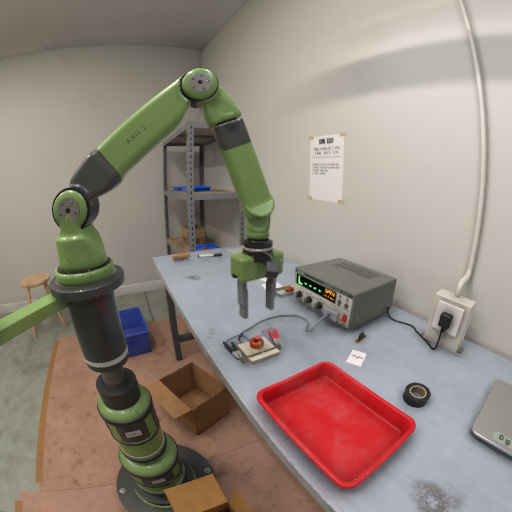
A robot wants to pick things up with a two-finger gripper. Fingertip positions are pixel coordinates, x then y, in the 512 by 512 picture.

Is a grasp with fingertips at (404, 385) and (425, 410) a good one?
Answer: Yes

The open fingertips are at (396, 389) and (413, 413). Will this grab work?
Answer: No

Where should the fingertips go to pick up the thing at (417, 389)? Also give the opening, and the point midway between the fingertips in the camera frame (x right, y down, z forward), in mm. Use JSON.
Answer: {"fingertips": [[400, 390], [431, 403]], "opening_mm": 82, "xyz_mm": [344, 303, 432]}

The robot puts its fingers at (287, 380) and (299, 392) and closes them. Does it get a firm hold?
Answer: Yes

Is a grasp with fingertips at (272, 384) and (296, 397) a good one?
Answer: Yes

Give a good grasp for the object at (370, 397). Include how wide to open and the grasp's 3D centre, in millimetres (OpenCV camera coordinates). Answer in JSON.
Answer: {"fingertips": [[284, 454], [306, 442]], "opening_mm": 45, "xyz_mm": [66, 320, 350]}

